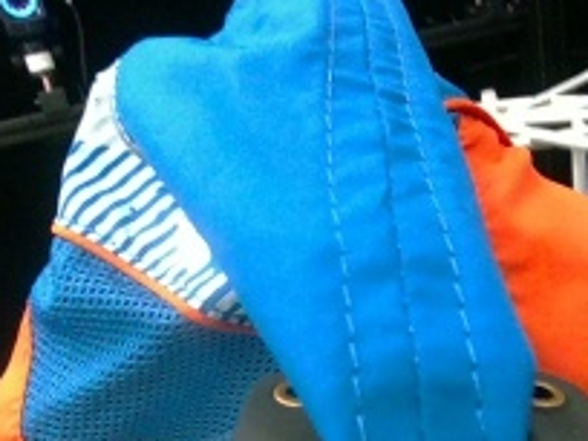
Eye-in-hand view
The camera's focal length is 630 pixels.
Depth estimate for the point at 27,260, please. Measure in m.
approximately 1.188 m
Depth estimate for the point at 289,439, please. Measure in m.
approximately 0.073 m
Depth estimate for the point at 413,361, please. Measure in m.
approximately 0.069 m
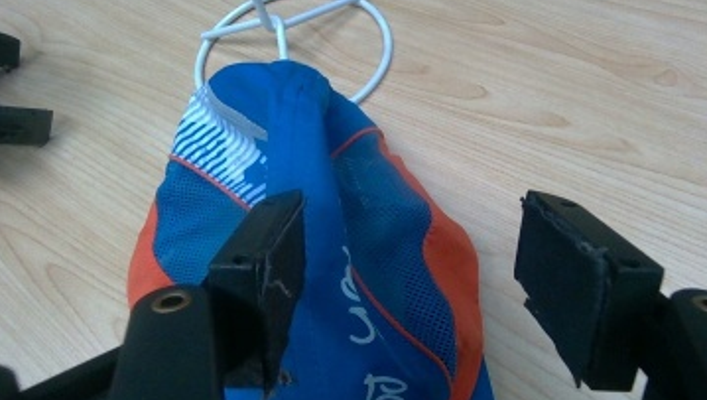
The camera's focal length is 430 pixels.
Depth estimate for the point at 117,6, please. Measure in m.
approximately 0.361 m
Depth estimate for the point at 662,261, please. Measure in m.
approximately 0.199 m
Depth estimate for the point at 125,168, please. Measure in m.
approximately 0.276 m
